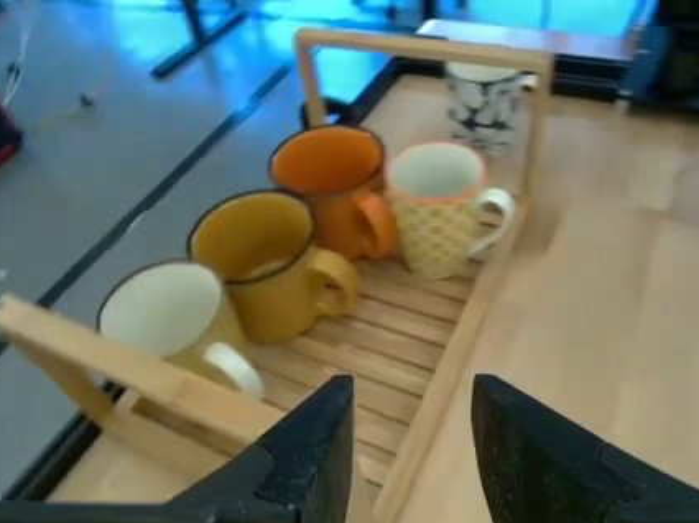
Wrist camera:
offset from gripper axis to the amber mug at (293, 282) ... left: 2.7 inches, then down: 3.1 inches
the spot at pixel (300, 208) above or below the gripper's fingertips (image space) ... above
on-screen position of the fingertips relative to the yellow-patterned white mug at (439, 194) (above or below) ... below
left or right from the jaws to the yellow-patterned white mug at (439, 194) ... right
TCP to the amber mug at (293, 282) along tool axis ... 12.7 inches
